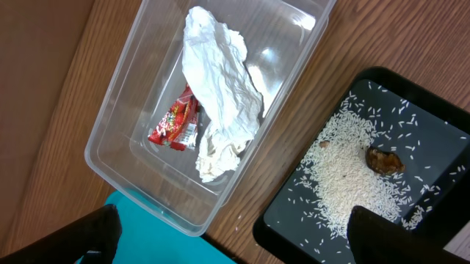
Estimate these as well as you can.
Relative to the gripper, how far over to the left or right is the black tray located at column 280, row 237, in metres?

right: 0.069

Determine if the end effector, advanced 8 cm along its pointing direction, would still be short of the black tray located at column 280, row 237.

yes

